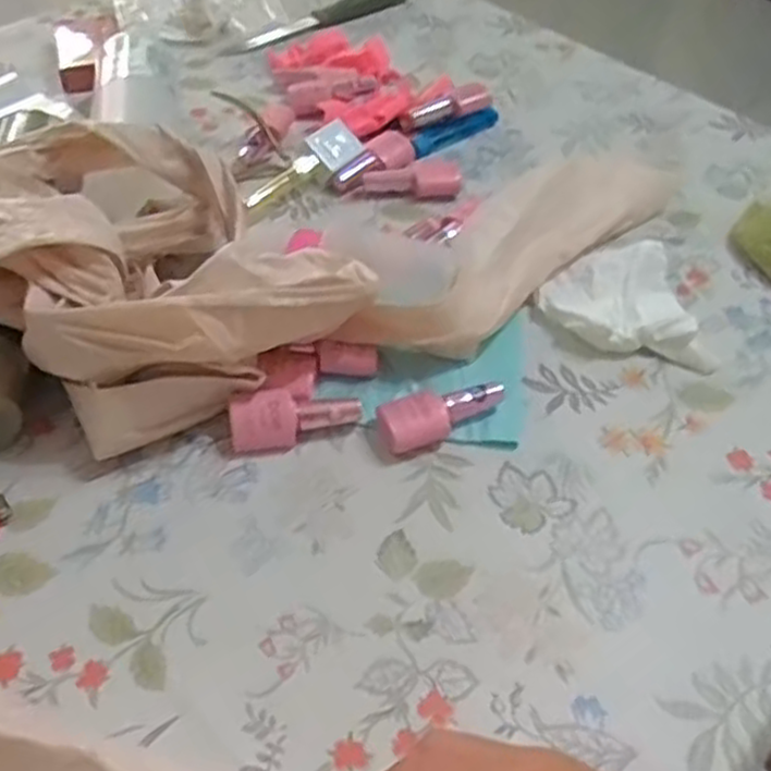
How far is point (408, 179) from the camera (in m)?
0.587
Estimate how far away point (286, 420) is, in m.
0.433
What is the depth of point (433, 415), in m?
0.439
